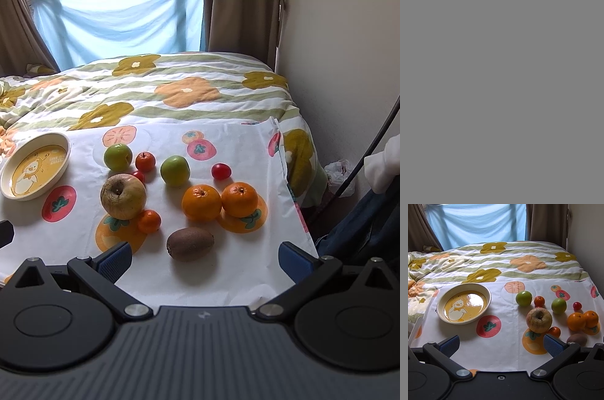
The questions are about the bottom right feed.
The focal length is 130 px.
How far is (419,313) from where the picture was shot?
0.67 meters

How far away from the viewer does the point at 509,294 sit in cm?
49.0

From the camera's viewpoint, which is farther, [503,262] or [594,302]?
[503,262]

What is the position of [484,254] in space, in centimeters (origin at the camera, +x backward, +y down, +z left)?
(-117.8, -45.1, 20.0)

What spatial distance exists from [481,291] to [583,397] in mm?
469

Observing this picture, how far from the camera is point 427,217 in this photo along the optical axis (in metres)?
1.23

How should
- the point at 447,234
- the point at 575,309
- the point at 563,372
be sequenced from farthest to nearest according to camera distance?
the point at 447,234
the point at 575,309
the point at 563,372

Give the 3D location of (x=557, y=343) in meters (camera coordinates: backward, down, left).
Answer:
(-0.107, 0.037, -0.047)

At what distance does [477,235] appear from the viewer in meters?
1.53

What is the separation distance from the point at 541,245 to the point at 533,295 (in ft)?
3.21

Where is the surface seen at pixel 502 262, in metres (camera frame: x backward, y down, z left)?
(-1.028, -0.318, 0.030)

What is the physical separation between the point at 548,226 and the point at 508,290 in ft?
4.31

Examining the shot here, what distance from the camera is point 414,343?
1.082 ft

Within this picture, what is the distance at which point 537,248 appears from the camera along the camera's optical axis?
1190 mm

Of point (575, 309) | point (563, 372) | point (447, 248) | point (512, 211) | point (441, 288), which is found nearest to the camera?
point (563, 372)

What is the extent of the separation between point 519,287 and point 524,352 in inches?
10.70

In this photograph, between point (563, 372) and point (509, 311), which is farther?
point (509, 311)

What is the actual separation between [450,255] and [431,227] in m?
0.71

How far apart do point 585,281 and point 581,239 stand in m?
0.89

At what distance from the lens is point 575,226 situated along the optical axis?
110.5 cm

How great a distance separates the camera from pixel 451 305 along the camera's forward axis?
45.4 centimetres

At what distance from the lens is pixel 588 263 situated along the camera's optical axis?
105.0 centimetres
